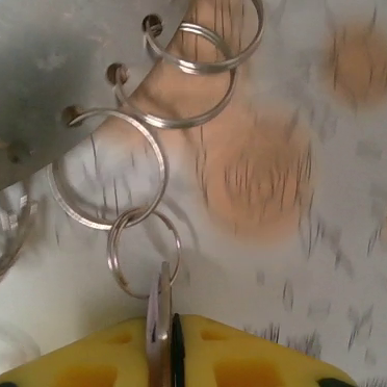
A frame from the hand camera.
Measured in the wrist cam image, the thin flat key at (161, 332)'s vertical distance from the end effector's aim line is 0.5 inches up.
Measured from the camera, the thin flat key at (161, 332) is 3.1 inches away.
